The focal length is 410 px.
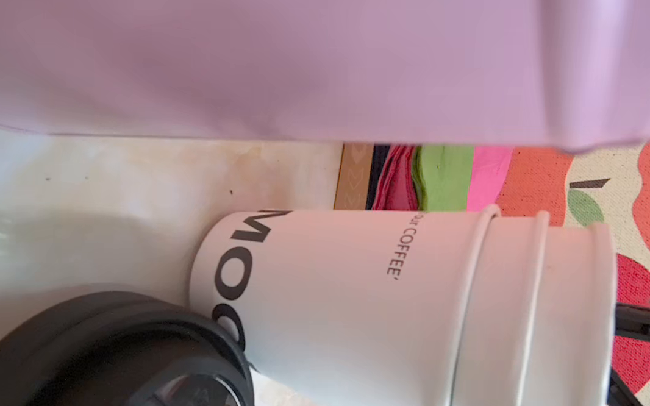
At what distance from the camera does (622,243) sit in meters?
0.51

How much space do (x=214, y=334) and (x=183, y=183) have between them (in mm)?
60

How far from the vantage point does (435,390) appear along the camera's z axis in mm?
107

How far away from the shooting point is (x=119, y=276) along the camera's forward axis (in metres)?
0.14

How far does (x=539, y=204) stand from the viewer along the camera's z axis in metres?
0.57

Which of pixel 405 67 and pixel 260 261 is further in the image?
pixel 260 261

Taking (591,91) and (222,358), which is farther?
(222,358)

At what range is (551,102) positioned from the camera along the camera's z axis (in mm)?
48

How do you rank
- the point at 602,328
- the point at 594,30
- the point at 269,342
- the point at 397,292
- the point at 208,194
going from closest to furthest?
the point at 594,30 < the point at 602,328 < the point at 397,292 < the point at 269,342 < the point at 208,194

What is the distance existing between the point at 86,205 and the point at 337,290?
8.5cm

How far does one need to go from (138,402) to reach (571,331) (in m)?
0.11

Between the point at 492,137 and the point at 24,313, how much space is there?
0.442 feet

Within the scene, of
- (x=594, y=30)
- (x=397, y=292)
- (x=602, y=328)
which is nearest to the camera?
(x=594, y=30)

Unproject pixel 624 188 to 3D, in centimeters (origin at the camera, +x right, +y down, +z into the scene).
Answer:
(38.7, -1.6, 52.0)

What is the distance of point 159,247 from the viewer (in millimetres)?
158

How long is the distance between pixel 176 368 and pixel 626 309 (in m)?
0.17

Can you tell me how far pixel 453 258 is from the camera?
11.6 cm

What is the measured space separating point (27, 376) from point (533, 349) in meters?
0.13

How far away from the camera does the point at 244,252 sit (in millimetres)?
156

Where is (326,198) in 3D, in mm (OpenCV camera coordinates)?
(1, -1, 253)

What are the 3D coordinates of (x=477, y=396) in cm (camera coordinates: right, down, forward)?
(4.1, 4.8, 10.3)

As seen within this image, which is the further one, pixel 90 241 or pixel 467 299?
pixel 90 241

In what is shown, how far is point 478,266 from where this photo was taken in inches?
4.44
